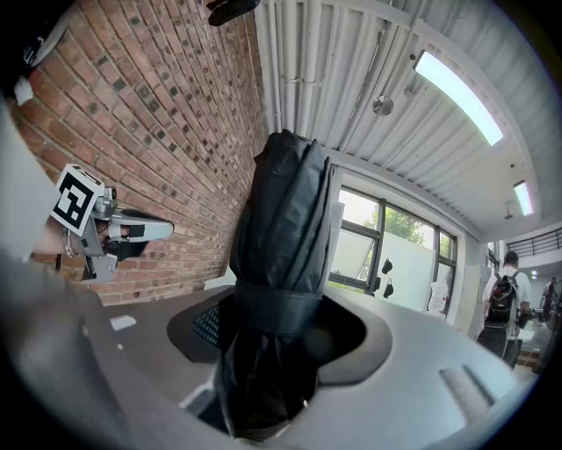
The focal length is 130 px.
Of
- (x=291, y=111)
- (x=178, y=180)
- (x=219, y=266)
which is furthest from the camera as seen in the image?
(x=219, y=266)

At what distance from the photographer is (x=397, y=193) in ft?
5.429

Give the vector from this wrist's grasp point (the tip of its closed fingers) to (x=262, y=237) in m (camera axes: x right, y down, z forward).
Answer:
(-0.003, -0.044, -0.028)

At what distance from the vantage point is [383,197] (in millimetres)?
1867

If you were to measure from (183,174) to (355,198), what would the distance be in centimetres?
227.0

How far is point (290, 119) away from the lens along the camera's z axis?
3.825 feet

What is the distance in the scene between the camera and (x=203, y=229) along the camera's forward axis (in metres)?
0.924

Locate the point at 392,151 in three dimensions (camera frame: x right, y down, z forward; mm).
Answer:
(1499, -943, 1331)

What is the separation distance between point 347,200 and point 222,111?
6.654 feet

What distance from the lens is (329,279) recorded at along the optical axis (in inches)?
66.30

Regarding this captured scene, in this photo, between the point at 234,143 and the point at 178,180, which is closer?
the point at 178,180

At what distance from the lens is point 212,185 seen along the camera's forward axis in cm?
87.8

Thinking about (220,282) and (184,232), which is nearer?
(184,232)

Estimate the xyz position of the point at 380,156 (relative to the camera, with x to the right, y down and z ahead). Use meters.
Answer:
(1.420, -0.932, 1.488)

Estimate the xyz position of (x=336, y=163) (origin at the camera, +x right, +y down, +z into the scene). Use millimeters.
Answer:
(843, -862, 1780)

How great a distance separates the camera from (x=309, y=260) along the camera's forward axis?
7.7 cm

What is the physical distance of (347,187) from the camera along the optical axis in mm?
2024

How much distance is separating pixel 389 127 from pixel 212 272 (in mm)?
2532

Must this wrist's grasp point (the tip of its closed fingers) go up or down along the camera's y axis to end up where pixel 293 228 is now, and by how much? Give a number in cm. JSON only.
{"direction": "up", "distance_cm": 5.0}

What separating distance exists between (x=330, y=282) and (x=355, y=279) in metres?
0.363

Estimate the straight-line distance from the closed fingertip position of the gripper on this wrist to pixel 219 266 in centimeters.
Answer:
146.2

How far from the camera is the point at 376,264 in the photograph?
5.431ft

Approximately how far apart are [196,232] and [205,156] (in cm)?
51.5

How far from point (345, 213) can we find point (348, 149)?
3.139 feet

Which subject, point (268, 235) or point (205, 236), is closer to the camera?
point (268, 235)

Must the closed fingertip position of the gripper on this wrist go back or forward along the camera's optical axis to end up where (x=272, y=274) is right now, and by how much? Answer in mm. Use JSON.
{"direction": "back", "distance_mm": 32}

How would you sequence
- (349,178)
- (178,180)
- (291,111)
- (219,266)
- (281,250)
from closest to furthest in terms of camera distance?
1. (281,250)
2. (178,180)
3. (291,111)
4. (219,266)
5. (349,178)
